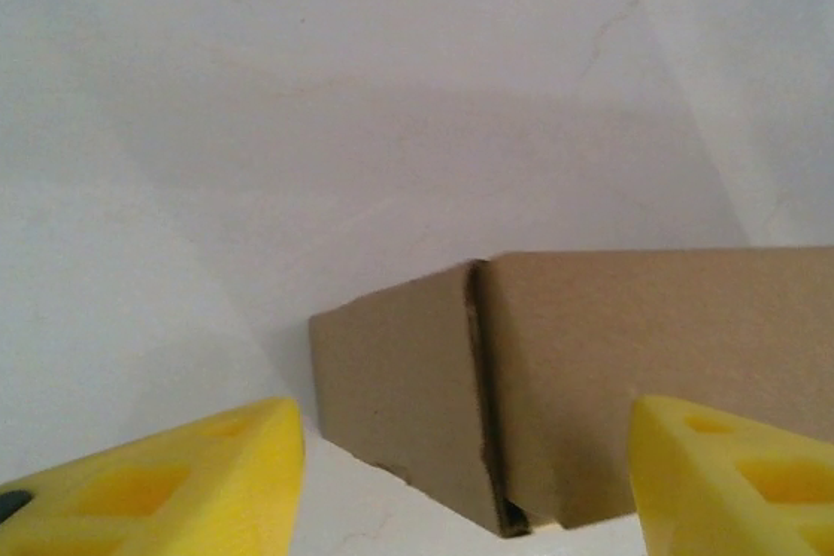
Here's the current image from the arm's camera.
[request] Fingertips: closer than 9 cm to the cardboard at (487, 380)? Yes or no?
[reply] Yes.
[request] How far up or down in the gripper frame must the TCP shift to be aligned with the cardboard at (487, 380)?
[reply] Down: 2.0 cm.
